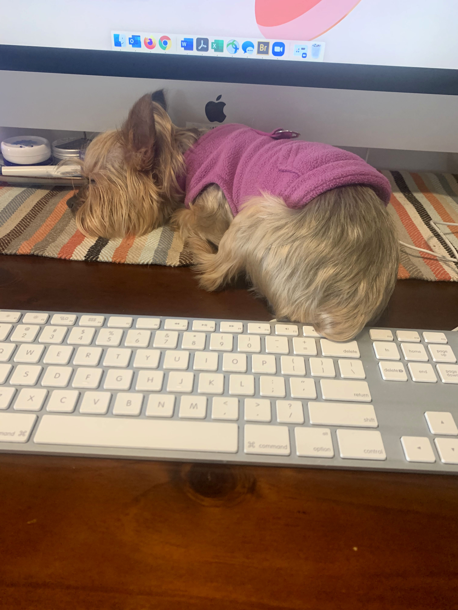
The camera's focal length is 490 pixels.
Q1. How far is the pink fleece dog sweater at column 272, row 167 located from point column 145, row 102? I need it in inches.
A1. 5.1in

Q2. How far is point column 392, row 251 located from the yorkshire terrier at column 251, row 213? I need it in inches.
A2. 4.4in

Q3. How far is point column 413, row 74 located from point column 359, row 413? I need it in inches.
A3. 12.2in

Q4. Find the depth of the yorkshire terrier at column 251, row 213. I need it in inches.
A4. 15.4in

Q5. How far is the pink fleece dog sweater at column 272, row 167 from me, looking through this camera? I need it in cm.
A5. 39.9cm

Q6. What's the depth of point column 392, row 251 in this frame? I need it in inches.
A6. 14.0in

